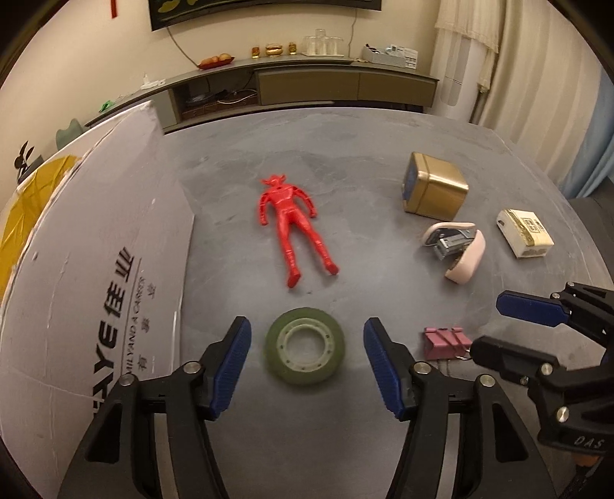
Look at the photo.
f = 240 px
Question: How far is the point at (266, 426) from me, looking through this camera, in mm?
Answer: 113 millimetres

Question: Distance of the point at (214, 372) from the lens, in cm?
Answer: 7.4 centimetres

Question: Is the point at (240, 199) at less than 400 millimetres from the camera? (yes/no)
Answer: yes

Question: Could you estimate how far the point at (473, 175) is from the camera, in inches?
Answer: 10.3 inches

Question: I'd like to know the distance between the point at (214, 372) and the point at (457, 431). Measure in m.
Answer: 0.155 metres

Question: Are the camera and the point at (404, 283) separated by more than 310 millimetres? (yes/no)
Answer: no

